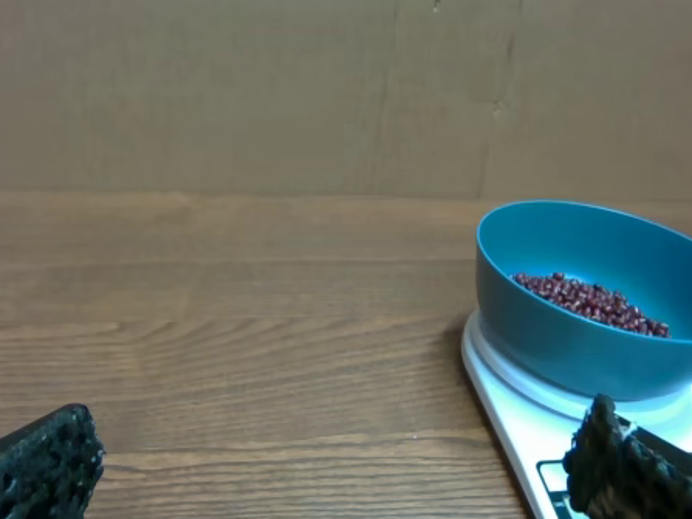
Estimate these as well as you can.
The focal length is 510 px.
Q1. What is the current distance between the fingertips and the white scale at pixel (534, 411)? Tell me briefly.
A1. About 25.2cm straight-line.

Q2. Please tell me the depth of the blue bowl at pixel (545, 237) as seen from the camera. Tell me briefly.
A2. Roughly 39.9cm.

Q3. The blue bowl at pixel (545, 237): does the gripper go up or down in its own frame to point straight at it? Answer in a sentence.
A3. You'd move down.

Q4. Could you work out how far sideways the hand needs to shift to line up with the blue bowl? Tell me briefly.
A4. Best guess: 15.9cm to the right.

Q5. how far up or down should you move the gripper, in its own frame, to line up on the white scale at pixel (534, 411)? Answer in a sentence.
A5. Move the gripper 15.0cm down.

